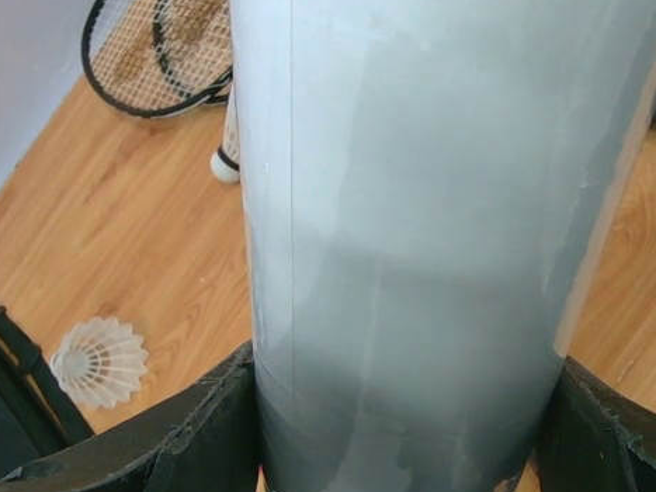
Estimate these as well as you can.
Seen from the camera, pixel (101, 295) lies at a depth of 51.5 cm.
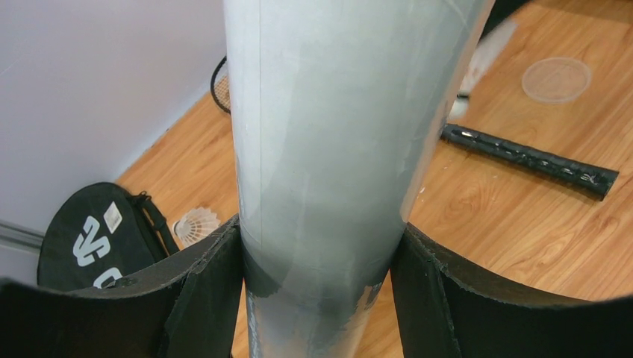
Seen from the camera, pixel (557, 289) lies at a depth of 28.5 cm.
